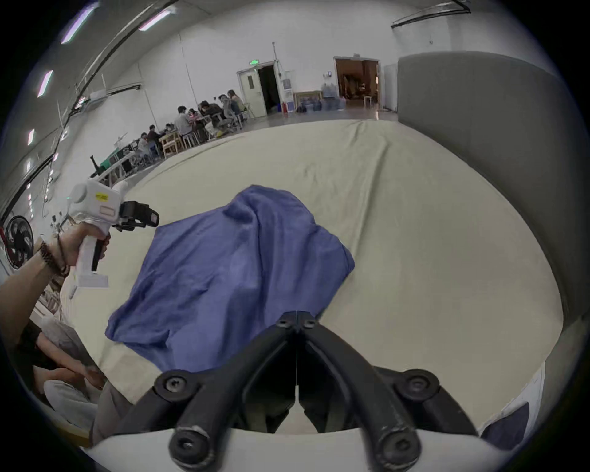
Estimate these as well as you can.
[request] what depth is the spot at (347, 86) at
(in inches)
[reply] About 200.3 inches.
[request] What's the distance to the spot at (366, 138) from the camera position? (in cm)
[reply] About 64.7 centimeters.
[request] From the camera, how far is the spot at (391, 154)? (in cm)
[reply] About 50.2 centimeters.
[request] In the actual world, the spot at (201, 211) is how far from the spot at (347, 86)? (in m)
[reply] About 7.890 meters.
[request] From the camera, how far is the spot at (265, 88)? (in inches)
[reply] About 199.0 inches.
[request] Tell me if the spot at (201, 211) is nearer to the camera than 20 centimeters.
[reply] No.
